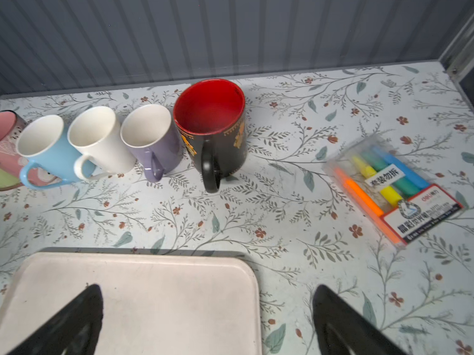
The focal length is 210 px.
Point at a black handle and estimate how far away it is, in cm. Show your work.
Pixel: (211, 171)
Endpoints: (204, 140), (215, 192)
Size in pixels = sqrt((215 - 204)**2 + (192 - 140)**2) = 53 px
Actual size ~ 6.7 cm
Depth = focal length * actual size / size in pixels = 210 * 6.7 / 53 = 26.5 cm
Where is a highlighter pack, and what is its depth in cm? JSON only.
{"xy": [406, 204], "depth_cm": 27.7}
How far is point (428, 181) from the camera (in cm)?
30.2
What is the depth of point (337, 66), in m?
0.469
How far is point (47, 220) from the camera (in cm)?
39.1
